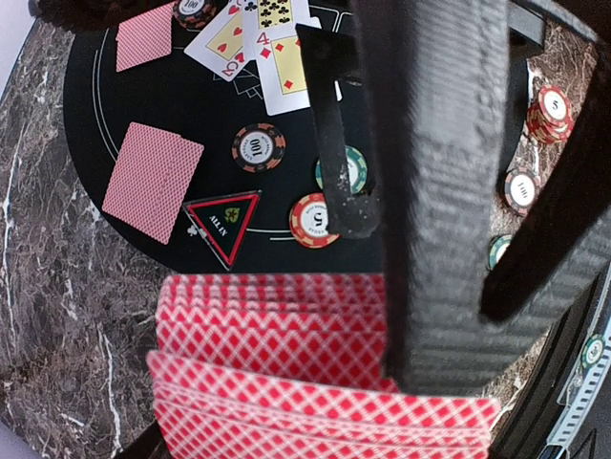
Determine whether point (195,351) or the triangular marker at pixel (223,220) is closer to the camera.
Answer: point (195,351)
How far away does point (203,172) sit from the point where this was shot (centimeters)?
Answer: ~26.5cm
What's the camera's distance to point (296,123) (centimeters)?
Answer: ~25.8cm
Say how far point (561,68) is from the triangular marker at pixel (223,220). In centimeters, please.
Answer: ~37.5cm
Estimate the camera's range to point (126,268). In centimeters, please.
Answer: ~27.6cm
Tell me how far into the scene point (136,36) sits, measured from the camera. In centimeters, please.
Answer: ~26.6cm
